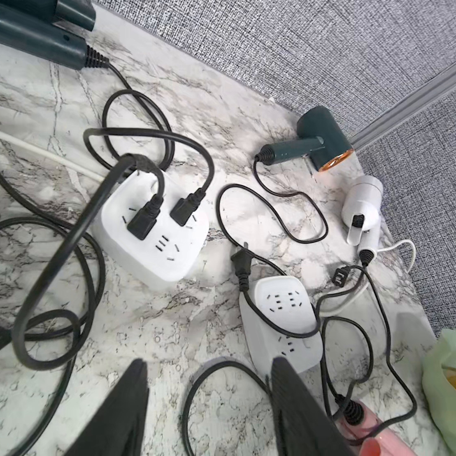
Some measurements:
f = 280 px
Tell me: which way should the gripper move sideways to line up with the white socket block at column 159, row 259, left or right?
Left
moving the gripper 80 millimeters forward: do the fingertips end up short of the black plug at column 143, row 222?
Yes
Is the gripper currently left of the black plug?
No
